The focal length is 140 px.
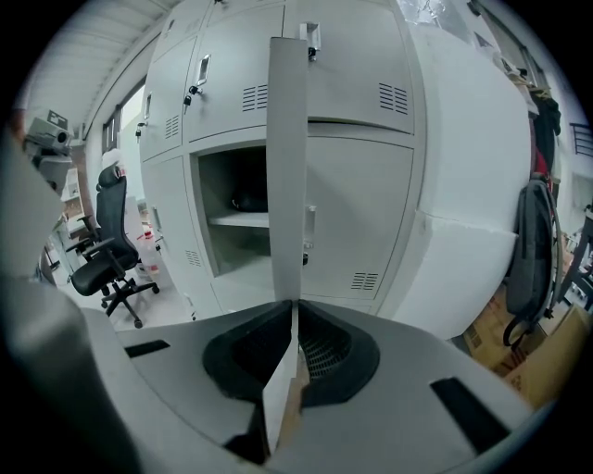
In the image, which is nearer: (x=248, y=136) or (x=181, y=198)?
(x=248, y=136)

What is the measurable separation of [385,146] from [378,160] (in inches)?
1.34

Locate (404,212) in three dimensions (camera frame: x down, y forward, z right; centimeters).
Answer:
(-5.0, 27.2, 24.6)

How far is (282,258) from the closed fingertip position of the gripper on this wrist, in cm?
3.5

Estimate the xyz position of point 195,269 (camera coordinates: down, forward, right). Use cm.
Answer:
(14.1, 47.4, -40.2)

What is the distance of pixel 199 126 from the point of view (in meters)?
0.266

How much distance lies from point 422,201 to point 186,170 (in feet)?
2.006

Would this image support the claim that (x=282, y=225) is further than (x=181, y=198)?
No

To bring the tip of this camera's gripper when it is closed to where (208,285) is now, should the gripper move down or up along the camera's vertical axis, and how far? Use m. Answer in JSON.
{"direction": "down", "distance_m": 0.156}

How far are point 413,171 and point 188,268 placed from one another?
784 millimetres

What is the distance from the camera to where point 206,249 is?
1.386ft

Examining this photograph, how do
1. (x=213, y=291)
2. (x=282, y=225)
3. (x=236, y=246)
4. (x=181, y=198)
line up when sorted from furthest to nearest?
(x=236, y=246), (x=213, y=291), (x=181, y=198), (x=282, y=225)

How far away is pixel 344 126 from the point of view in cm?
23.0

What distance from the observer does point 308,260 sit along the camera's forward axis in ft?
1.188

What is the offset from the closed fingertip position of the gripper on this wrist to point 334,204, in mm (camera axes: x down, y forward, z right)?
(-119, 189, 88)

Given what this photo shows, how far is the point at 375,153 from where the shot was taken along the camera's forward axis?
0.783 feet

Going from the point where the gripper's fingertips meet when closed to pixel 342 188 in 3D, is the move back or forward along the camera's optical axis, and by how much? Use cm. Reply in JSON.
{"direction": "forward", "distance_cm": 17.3}

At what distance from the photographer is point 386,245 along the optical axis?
0.310 m

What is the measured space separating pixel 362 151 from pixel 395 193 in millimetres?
115

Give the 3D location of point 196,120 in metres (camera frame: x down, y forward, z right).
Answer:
(-0.300, 0.261, -0.263)

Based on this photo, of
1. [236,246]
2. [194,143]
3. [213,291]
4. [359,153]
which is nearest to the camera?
[359,153]

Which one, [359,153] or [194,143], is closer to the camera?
[359,153]

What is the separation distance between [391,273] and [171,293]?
151.9 centimetres

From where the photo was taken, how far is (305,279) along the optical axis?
1.275 feet

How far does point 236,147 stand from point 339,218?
30.1 cm

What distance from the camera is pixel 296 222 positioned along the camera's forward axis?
0.097m

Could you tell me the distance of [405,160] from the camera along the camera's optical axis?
9.06 inches
